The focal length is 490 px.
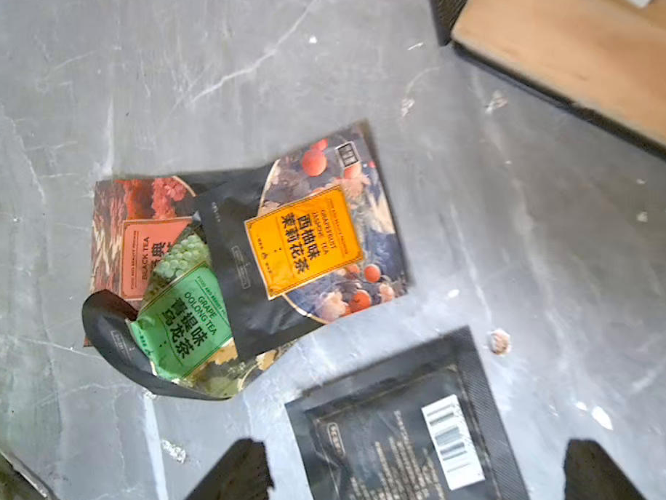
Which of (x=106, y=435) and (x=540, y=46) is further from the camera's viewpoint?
(x=106, y=435)

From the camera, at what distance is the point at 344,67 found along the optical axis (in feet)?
0.787

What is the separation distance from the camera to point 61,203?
28.8 cm

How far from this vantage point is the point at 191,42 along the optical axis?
0.267 meters

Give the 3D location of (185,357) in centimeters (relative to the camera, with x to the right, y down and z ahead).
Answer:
(-6.3, 4.3, 23.9)

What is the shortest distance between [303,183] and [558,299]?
0.128 metres

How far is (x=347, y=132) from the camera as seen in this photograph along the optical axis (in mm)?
235

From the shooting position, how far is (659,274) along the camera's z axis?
0.194 metres

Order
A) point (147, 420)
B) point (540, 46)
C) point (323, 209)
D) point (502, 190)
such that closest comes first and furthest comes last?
point (540, 46), point (502, 190), point (323, 209), point (147, 420)

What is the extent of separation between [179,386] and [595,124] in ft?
0.715

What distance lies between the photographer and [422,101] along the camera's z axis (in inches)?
8.94

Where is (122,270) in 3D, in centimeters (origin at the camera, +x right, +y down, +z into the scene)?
(-10.3, 0.7, 26.8)

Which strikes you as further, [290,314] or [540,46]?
[290,314]

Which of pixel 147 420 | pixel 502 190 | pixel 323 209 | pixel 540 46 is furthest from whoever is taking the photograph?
pixel 147 420

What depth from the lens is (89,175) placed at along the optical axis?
283mm

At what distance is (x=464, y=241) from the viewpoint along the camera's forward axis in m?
0.220

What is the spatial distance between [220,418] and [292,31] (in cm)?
18.2

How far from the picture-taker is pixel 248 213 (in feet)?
0.816

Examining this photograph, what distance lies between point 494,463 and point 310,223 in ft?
0.421

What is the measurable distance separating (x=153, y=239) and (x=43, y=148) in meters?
0.088

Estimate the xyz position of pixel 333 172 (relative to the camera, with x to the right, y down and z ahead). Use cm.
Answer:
(0.2, -3.6, 23.8)

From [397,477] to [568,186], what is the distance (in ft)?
0.468

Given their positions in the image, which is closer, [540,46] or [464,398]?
[540,46]
